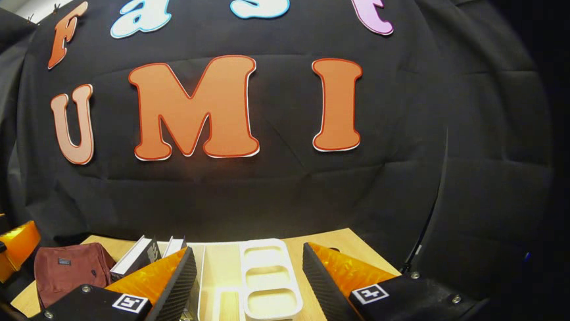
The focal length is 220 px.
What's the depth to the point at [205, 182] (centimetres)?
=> around 57.1 cm
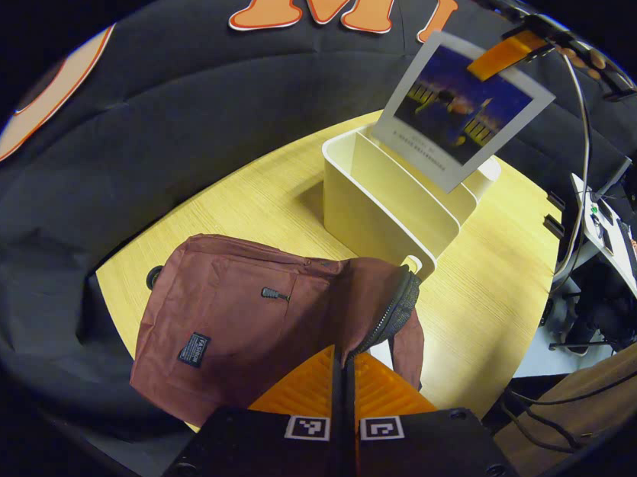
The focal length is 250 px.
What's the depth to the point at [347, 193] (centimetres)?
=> around 34.1 cm
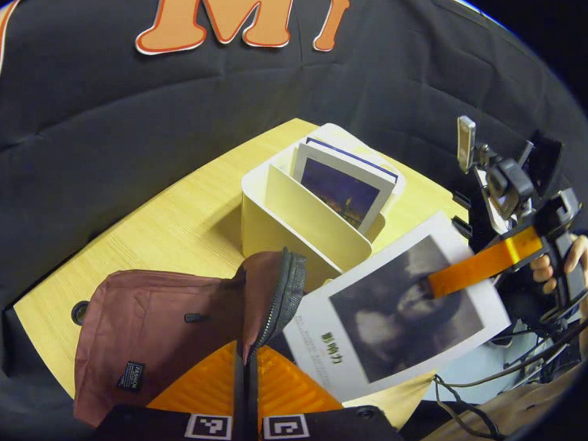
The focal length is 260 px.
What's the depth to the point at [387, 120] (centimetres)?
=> around 122.8 cm
